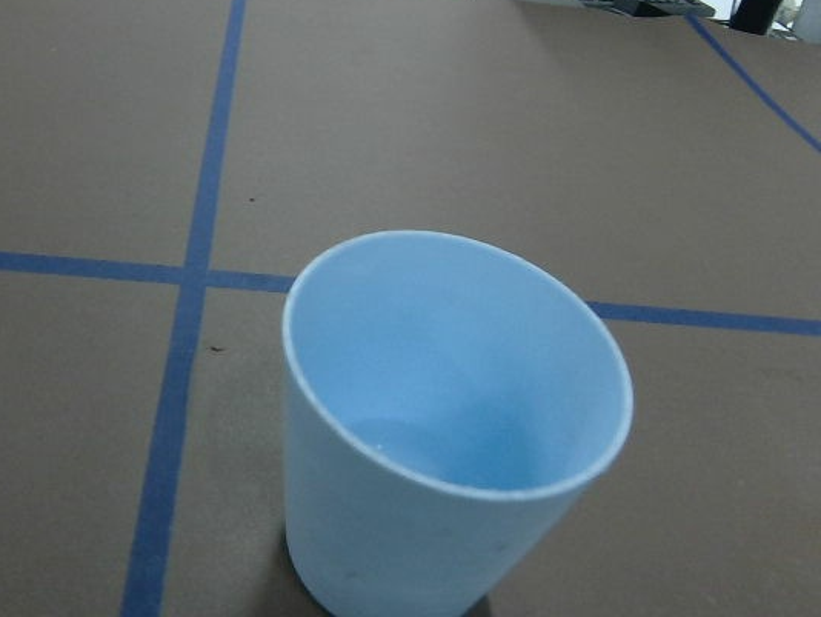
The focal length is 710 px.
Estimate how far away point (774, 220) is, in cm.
37.5
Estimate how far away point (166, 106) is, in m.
0.379
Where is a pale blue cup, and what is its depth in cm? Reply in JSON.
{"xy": [460, 393], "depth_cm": 20.2}
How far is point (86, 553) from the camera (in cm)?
18.6
